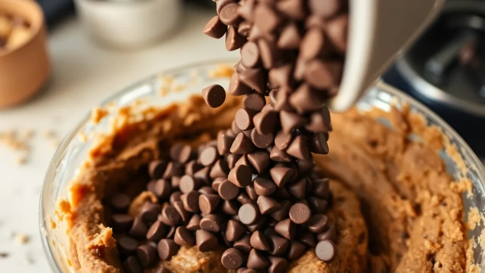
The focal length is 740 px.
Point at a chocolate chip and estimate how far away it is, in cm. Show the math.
Location: (323, 74)
Endpoints: (304, 76), (341, 72)
Span in the image = sqrt((341 - 304)^2 + (76 - 72)^2) = 37 px
Actual span ≈ 1.2 cm
Depth = focal length * actual span / span in the image = 740 * 1.2 / 37 = 24.0 cm
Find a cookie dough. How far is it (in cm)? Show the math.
Location: (362, 186)
Endpoints: (74, 183), (461, 206)
Span in the image = sqrt((461 - 74)^2 + (206 - 183)^2) = 388 px
Actual span ≈ 17.0 cm
Depth = focal length * actual span / span in the image = 740 * 17.0 / 388 = 32.4 cm
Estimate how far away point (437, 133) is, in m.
0.33
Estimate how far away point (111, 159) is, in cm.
33.6
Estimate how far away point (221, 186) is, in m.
0.30
